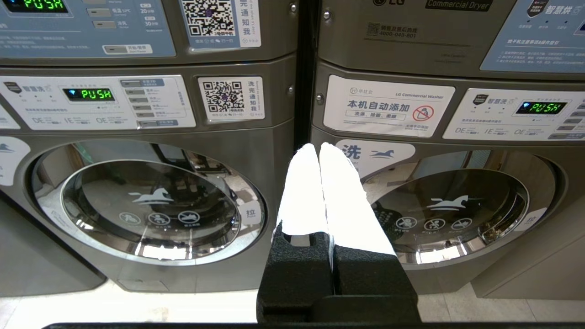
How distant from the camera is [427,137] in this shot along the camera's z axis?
533 millimetres

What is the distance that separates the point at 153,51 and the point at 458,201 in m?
0.712

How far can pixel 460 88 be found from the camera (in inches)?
17.83

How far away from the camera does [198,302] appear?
1174mm

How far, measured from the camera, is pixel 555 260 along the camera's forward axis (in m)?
0.966

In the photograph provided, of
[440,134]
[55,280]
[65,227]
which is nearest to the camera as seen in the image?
[440,134]

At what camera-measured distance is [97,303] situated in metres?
1.161

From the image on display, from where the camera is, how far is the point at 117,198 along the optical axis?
0.715 meters

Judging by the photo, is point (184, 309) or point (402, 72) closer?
point (402, 72)

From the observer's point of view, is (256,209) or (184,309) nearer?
(256,209)

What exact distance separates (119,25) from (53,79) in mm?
151

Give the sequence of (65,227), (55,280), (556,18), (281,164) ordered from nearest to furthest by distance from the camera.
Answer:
(556,18) → (281,164) → (65,227) → (55,280)

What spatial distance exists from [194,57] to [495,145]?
535 millimetres

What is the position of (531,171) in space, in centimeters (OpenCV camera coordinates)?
(50.8, 1.4, 63.2)

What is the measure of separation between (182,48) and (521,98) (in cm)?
51.8

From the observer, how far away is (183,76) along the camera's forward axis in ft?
1.498

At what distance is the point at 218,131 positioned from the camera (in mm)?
552

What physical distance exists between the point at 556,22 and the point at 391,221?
0.522 meters

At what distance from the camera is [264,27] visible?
414mm

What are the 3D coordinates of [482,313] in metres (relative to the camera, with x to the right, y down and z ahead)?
(0.749, 0.589, 1.171)

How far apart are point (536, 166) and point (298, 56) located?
0.542 meters

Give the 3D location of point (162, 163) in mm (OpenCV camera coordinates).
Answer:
(-267, -3, 614)
